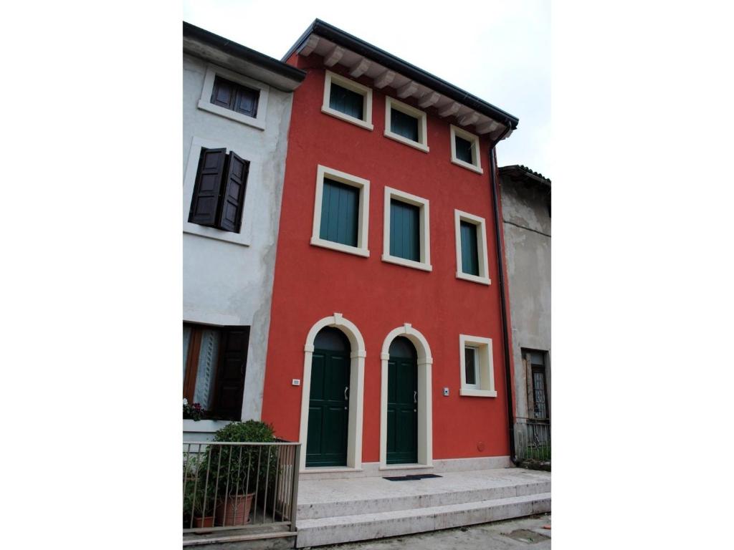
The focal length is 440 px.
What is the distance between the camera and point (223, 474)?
15.4 feet

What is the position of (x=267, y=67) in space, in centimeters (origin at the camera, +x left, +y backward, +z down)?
(184, -804, -383)

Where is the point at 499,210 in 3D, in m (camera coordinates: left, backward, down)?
(-3.46, -11.39, -1.70)

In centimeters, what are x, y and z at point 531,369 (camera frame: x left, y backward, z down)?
(-415, -1098, 239)

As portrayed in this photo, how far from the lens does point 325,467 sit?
24.4 ft

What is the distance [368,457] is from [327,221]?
4499 millimetres

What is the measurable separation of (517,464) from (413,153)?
7.35 meters

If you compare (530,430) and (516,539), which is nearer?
(516,539)

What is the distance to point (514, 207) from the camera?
11.9 m

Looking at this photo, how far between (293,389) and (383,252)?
329 centimetres

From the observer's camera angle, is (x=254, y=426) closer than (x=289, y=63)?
Yes

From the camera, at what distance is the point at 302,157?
27.7 feet

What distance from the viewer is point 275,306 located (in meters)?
7.43

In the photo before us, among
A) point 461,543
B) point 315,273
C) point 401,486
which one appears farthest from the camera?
point 315,273

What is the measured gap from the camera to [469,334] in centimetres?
977

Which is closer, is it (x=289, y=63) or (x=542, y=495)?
(x=542, y=495)

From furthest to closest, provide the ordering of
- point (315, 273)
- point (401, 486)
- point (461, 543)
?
1. point (315, 273)
2. point (401, 486)
3. point (461, 543)

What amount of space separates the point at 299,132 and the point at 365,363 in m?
4.64

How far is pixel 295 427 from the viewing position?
7.13 metres

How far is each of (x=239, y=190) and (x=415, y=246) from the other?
13.3 ft

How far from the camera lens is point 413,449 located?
862cm

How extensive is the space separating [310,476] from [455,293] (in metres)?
4.92

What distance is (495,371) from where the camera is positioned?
9.98m
